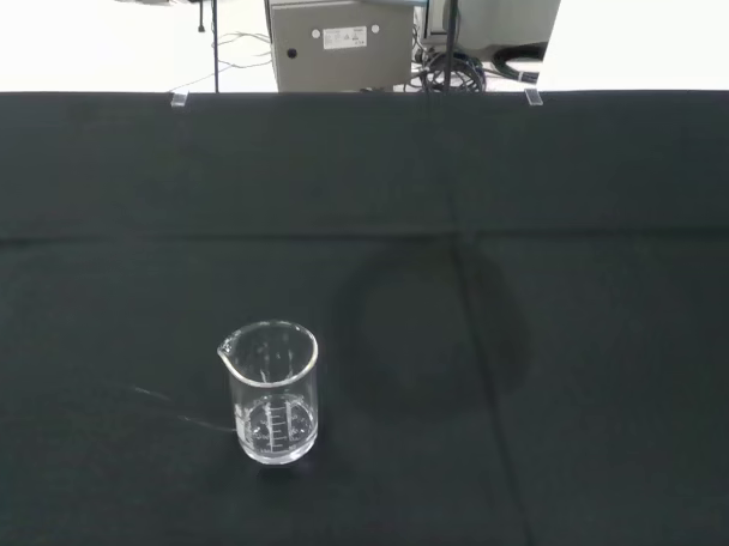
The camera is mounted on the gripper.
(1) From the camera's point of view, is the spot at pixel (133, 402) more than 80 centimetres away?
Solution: Nope
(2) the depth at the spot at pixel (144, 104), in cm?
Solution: Approx. 100.1 centimetres
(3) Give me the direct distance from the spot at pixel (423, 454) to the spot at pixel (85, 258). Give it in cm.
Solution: Approx. 40.6 centimetres
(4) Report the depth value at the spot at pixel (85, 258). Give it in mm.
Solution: Approx. 754 millimetres
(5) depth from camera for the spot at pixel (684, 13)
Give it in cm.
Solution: Approx. 156.6 centimetres
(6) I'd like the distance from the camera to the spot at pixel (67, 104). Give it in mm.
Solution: Approx. 993 millimetres
